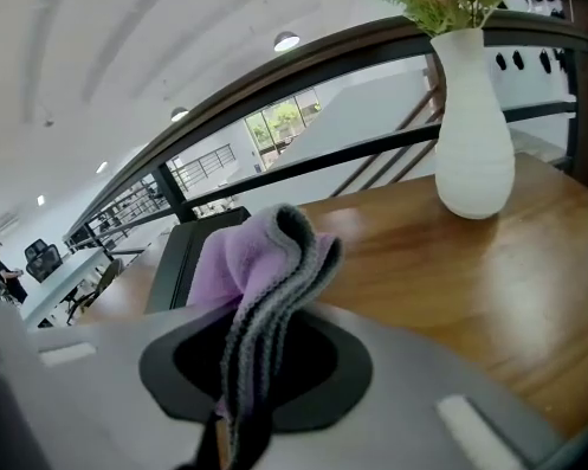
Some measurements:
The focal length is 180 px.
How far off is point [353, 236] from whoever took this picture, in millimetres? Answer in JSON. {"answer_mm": 277}
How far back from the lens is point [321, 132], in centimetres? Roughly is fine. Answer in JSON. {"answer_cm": 171}
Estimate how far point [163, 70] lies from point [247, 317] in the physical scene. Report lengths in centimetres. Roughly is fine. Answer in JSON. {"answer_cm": 609}
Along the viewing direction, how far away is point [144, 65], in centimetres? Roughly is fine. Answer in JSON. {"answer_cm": 226}
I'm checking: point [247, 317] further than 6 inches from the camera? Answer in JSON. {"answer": false}
